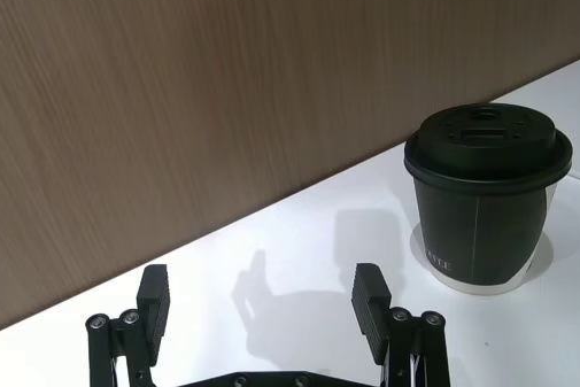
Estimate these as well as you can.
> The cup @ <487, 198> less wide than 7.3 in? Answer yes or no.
Yes
